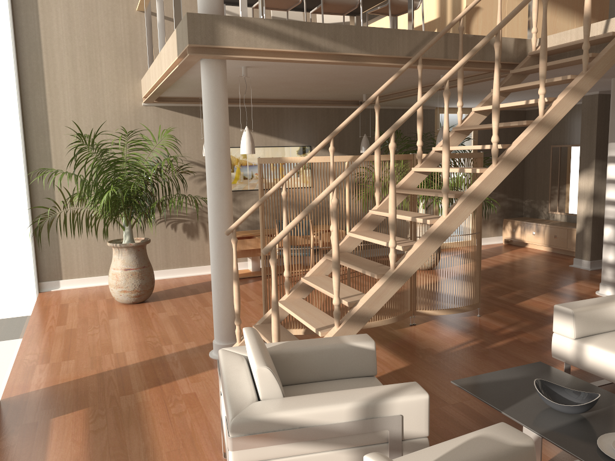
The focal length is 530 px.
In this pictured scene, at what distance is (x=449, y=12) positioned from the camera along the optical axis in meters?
6.22

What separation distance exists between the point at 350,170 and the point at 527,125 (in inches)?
62.2

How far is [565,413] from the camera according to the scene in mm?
2732

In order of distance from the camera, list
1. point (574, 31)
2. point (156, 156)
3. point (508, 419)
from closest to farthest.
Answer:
point (508, 419)
point (574, 31)
point (156, 156)

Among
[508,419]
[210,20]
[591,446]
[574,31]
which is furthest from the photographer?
[574,31]

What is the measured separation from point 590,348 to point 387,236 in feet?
5.13

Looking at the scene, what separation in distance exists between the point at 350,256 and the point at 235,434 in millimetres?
2231

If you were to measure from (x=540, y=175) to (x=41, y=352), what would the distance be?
8243 mm

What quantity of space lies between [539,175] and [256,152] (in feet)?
16.8

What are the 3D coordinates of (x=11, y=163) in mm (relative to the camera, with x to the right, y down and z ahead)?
(-2970, -671, 5337)

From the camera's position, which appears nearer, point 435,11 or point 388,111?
point 435,11

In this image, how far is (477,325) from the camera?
511cm

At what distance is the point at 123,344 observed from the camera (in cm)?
482

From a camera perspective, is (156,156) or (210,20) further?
(156,156)

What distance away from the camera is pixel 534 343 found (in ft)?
15.1

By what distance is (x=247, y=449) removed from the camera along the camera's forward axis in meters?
2.22

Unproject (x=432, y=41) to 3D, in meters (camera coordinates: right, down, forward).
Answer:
(1.07, -1.61, 4.53)

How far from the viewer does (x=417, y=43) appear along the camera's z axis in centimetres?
462

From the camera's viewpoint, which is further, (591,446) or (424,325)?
(424,325)

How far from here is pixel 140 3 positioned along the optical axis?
664 cm

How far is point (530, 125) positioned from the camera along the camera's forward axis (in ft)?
12.9

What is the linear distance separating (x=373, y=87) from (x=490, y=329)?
3.30 metres

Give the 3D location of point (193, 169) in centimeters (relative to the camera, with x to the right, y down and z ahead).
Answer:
(-160, -85, 745)
